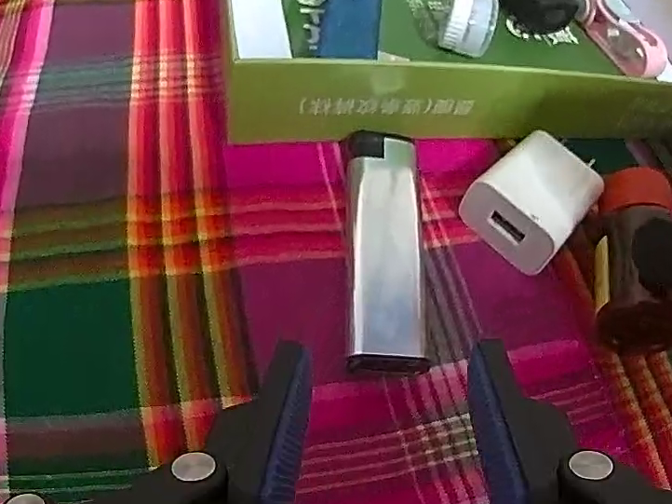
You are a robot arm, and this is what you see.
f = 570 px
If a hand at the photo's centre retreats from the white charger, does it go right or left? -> left
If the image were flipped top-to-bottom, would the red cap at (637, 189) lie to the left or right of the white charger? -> right
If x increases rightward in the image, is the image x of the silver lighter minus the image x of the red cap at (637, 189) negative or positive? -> negative
